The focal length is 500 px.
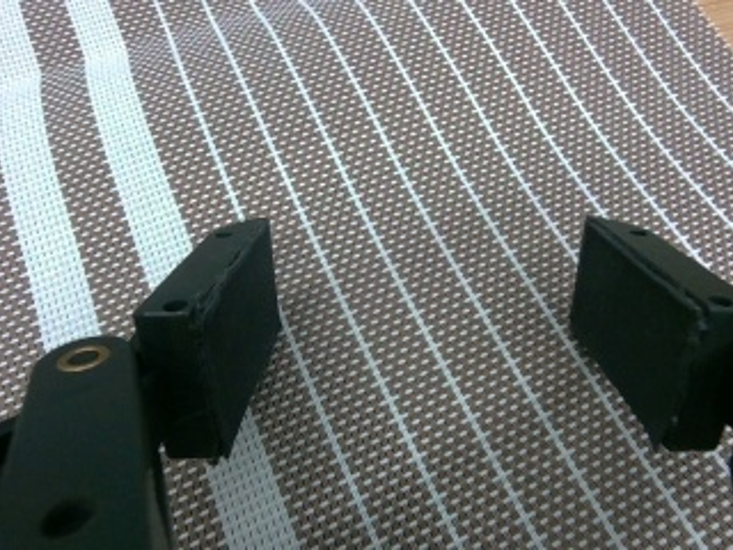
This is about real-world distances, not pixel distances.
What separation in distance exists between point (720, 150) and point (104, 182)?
0.580ft

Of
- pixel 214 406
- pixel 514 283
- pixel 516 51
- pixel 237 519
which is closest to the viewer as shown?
pixel 214 406

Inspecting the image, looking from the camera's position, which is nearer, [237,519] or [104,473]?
[104,473]

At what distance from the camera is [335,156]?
0.145m

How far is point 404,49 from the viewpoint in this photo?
16.0 centimetres

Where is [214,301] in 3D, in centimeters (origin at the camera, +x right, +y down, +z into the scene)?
(-2.4, 0.4, 7.9)

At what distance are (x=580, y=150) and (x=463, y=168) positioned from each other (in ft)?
0.117

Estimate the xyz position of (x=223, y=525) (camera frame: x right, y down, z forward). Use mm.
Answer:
(-30, 54, 108)

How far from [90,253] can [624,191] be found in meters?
0.146

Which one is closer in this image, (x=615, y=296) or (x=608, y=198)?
(x=615, y=296)

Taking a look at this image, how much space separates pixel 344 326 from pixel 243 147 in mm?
63

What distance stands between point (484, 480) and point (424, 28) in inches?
5.48

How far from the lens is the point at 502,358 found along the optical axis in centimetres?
12.0

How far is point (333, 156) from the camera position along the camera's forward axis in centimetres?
14.5

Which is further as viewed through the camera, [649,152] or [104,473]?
[649,152]

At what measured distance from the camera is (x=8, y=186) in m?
0.141

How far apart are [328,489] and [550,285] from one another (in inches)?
2.93

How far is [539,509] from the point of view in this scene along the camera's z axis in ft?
0.349

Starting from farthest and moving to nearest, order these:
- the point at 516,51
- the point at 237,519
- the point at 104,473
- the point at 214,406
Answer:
the point at 516,51
the point at 237,519
the point at 214,406
the point at 104,473

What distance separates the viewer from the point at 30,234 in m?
0.134

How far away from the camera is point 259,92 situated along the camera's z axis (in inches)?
6.12

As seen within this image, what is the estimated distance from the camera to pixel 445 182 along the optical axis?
0.141 meters

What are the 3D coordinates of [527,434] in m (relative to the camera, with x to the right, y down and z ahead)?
(0.038, 0.037, 0.113)
